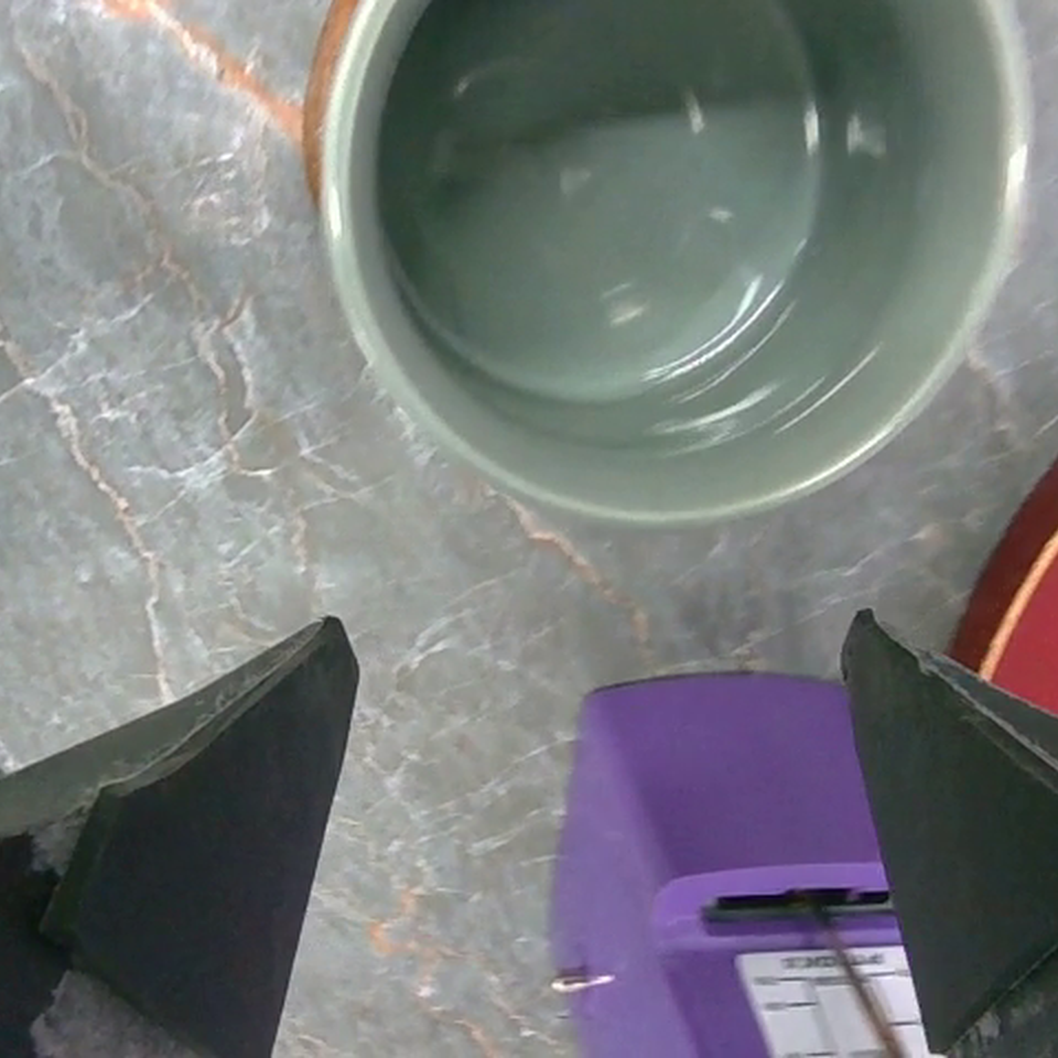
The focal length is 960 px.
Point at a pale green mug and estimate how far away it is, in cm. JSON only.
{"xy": [668, 199], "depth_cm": 21.3}
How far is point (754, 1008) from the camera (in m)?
0.197
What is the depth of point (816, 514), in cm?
25.2
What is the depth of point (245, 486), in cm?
22.0
